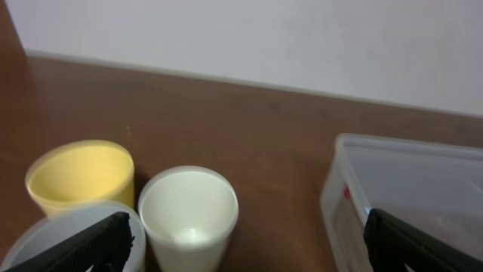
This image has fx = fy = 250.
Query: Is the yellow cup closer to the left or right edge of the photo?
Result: Left
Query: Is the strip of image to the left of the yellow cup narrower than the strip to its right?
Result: Yes
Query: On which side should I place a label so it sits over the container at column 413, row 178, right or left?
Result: Right
